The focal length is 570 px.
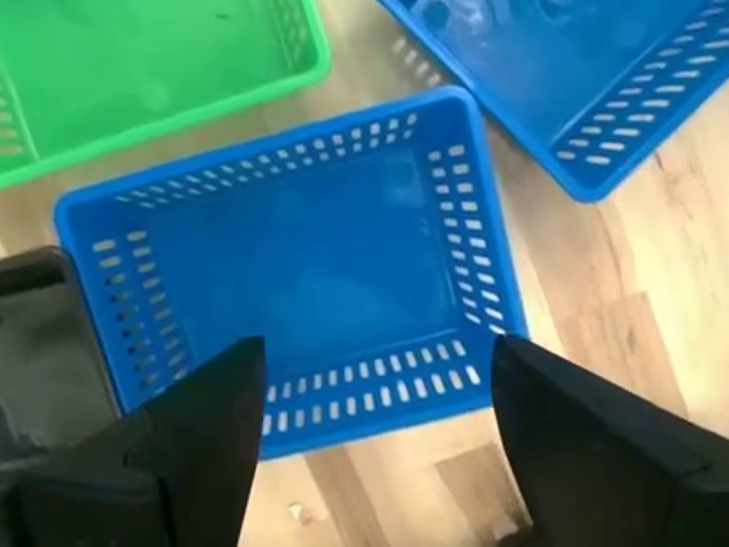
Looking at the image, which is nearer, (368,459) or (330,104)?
(330,104)

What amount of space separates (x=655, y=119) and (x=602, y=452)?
0.559 ft

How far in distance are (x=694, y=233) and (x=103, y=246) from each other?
0.255m

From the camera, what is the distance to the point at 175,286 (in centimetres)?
25.9

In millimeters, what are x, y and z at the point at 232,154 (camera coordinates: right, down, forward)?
(-46, -41, 194)

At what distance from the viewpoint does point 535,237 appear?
0.263 metres

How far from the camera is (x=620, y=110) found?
0.233 metres

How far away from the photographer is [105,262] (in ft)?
0.709

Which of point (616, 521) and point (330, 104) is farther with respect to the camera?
point (330, 104)

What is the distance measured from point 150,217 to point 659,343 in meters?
0.239

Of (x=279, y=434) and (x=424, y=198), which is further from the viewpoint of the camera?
(x=424, y=198)

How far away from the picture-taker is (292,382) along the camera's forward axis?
0.263m

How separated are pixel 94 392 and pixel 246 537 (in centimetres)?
10.3

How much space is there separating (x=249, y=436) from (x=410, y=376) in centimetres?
15.6

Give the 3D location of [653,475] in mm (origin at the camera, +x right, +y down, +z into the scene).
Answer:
(31, 21, 63)

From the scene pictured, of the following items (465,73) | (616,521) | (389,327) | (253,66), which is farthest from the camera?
(389,327)

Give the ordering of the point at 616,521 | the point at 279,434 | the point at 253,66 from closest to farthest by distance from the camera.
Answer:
1. the point at 616,521
2. the point at 279,434
3. the point at 253,66

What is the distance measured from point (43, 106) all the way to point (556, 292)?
9.72 inches

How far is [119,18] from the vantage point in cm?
24.0

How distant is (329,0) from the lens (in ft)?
0.798

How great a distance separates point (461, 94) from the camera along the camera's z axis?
0.633ft

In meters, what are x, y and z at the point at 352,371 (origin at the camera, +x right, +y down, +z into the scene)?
(-0.006, 0.044, 0.257)

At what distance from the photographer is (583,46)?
250 mm
